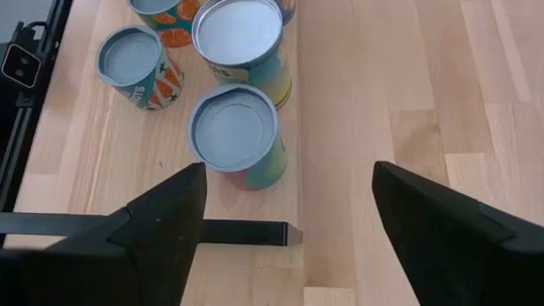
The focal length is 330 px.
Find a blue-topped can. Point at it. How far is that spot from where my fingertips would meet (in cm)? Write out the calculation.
Where the fingertips would meet: pixel (296, 179), depth ≈ 10.9 cm
Blue-topped can: pixel (236, 142), depth ≈ 22.7 cm
Ahead = object depth - fingertip depth = 22.7 - 10.9 = 11.8 cm
Right of the fingertips ≈ -3.0 cm
Down from the fingertips ≈ -0.5 cm
Total distance = √(ahead² + right² + down²) = √(11.8² + (-3.0)² + (-0.5)²) = 12.2 cm
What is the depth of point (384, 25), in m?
0.39
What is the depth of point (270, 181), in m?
0.28
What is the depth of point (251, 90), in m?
0.23
